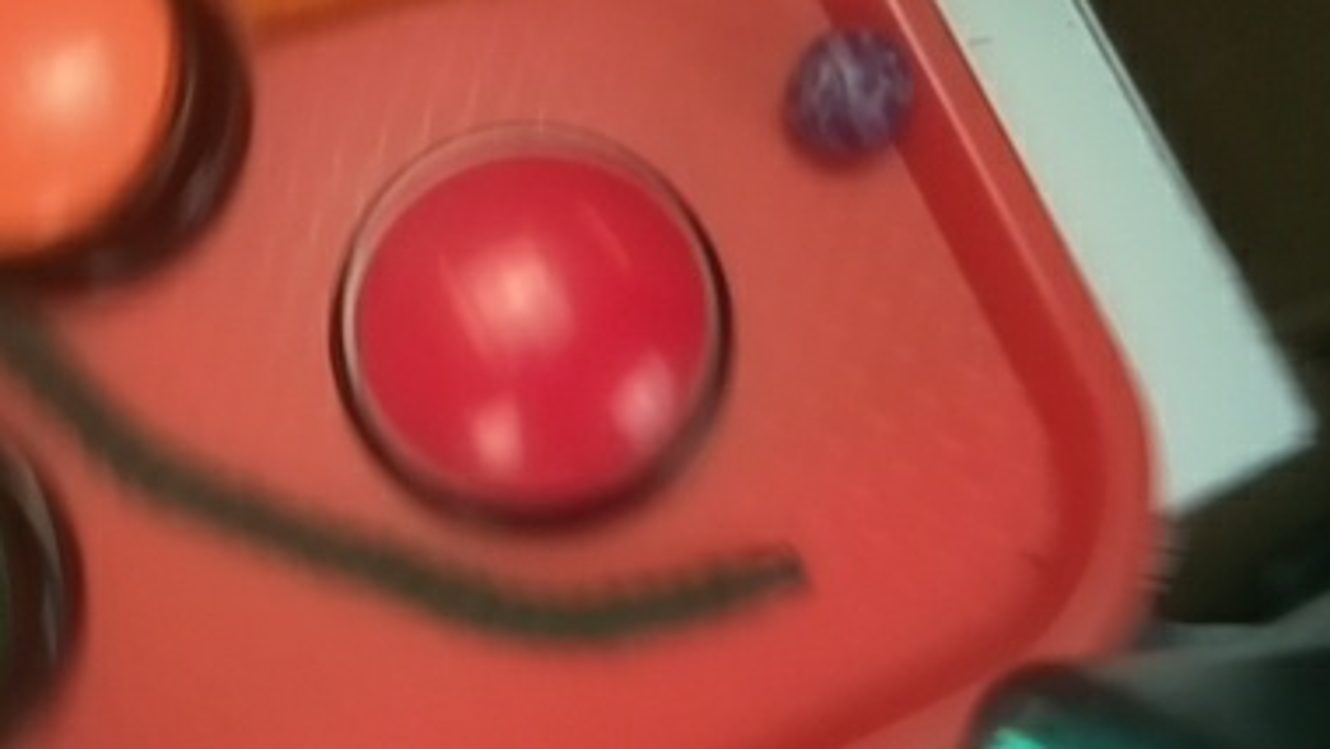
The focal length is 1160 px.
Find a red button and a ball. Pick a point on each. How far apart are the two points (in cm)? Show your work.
Red button: pixel (526, 323), depth ≈ 23.5 cm
Ball: pixel (852, 99), depth ≈ 24.0 cm
Gap across the image ≈ 8.3 cm
Depth gap = 24.0 - 23.5 = 0.5 cm
Straight-line distance = √(gap across the image² + depth gap²) = √(8.3² + 0.5²) = 8.3 cm
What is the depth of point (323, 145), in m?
0.272
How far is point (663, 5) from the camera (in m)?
0.269
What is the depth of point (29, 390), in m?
0.272
